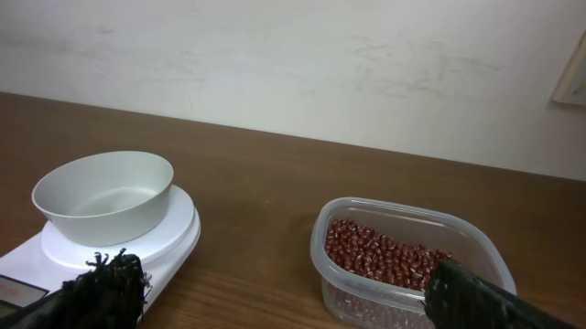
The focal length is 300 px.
Of left or right, which half of the picture contains the part of the white scale at (46, 261)? Return JSON. Answer: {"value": "left"}
Does dragging the bowl at (101, 196) rightward take it away from the middle of the image? Return JSON. Answer: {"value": "no"}
